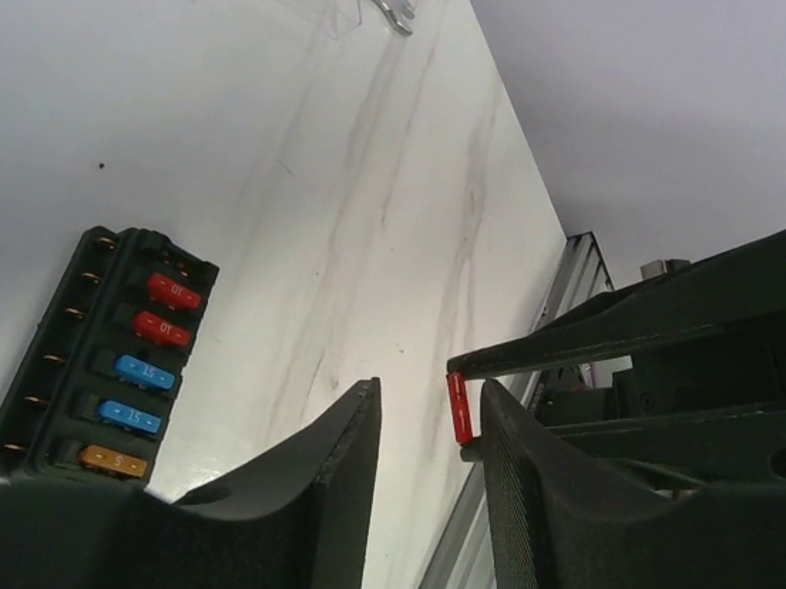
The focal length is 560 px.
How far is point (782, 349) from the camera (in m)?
0.156
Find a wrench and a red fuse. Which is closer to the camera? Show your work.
Wrench: at (393, 2), depth ≈ 41.8 cm
Red fuse: at (165, 290), depth ≈ 19.8 cm
Comparison: 19.8 < 41.8
Answer: red fuse
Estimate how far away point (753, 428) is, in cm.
13.6
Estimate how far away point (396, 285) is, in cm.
36.8
